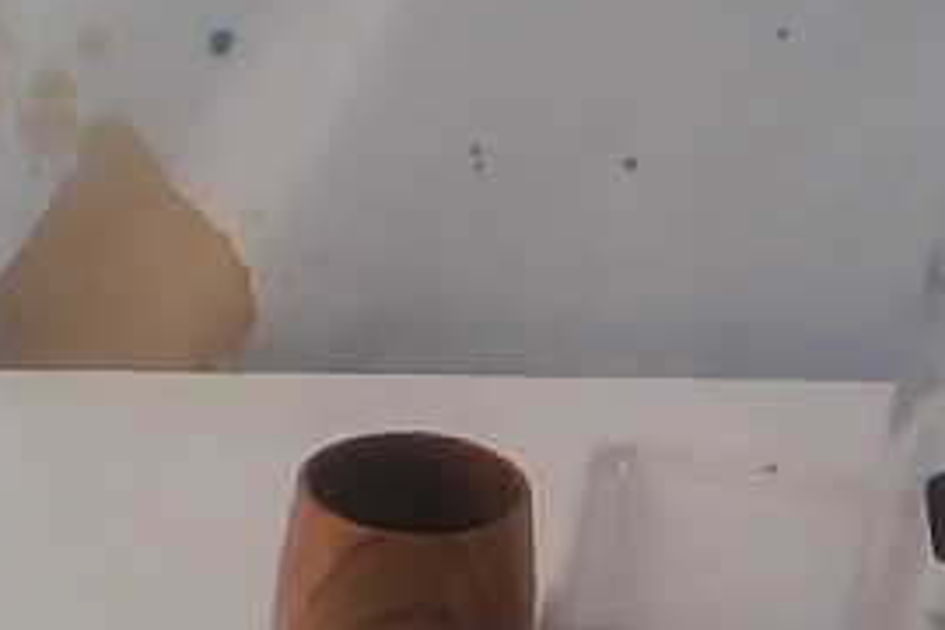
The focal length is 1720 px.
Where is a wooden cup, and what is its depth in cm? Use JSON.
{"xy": [411, 593], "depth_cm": 39.6}
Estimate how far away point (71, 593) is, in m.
0.479
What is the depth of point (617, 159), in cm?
64.6
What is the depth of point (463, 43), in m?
0.619
